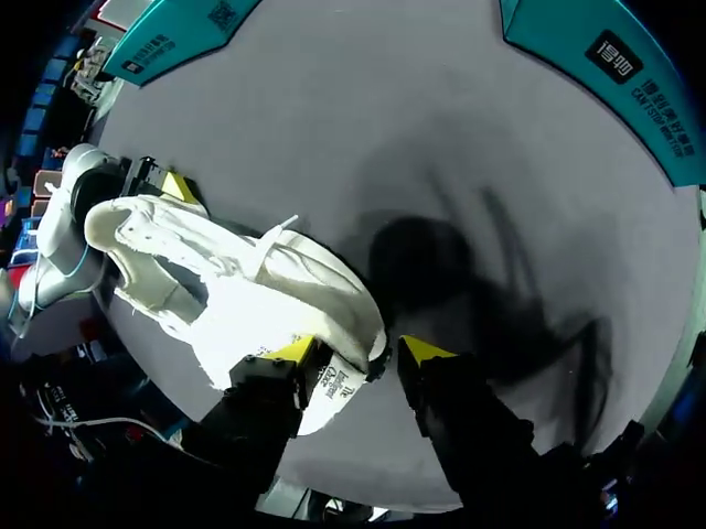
camera range to the surface at (267, 150)	18 centimetres
the surface at (525, 382) depth from viewpoint	15 centimetres
distance from camera to the surface at (386, 144)	16 centimetres
deeper of the surface at (335, 363) and the surface at (245, 128)	the surface at (245, 128)
the surface at (439, 358) distance from viewpoint	9 centimetres
